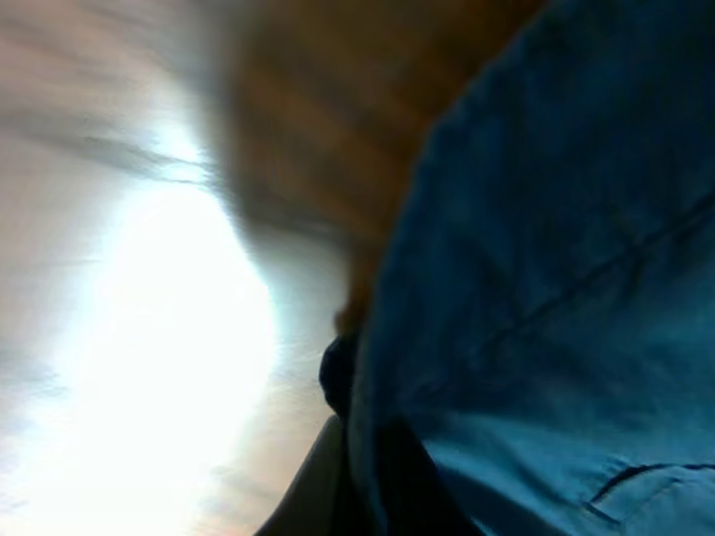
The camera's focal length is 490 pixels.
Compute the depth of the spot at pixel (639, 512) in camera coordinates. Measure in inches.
4.8 in
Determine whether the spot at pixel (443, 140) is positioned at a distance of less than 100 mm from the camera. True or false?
true
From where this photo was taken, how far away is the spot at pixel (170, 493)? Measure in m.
0.120 m
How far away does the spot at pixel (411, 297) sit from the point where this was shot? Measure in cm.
8.6 cm
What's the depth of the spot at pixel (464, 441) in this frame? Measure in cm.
10.3 cm
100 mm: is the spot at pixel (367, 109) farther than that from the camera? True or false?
false
